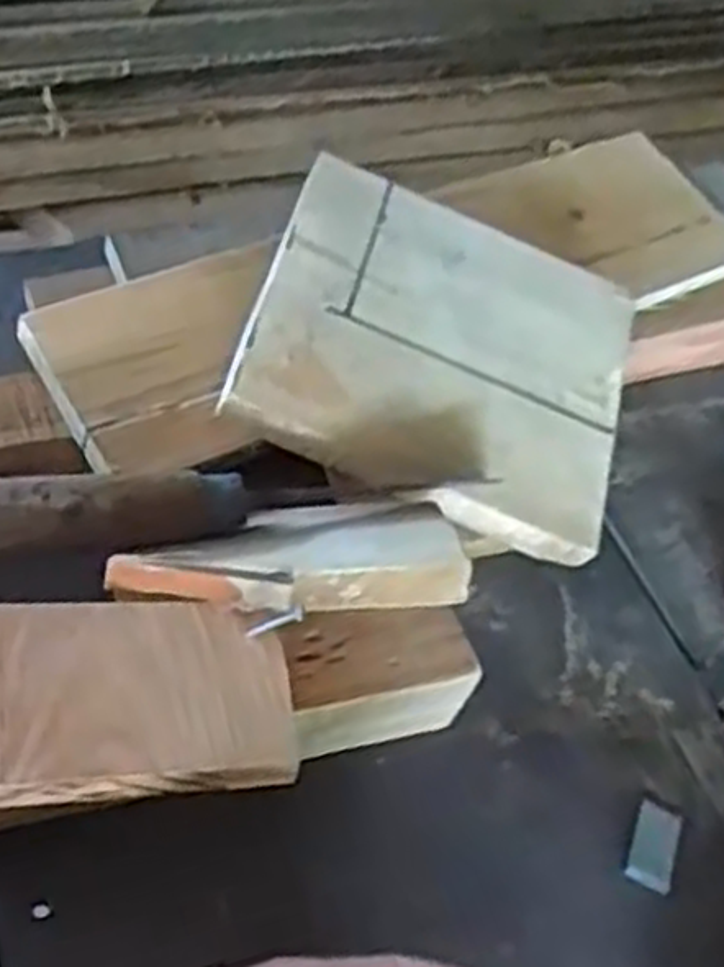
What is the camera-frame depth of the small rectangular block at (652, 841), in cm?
46.5
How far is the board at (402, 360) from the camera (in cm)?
54.0
